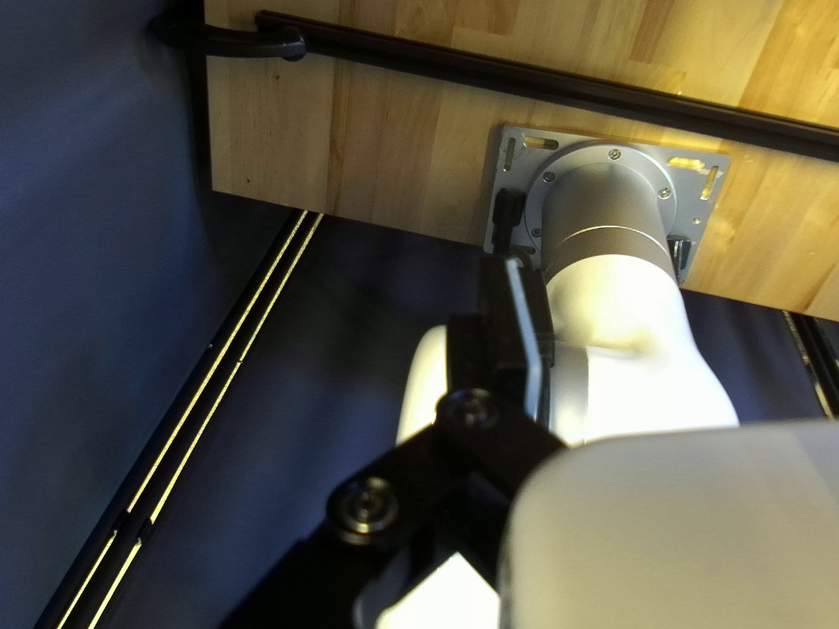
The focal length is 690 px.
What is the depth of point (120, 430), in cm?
62.4
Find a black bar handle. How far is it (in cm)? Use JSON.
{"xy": [186, 33], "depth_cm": 51.8}
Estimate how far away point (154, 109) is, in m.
0.549
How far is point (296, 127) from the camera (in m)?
0.591
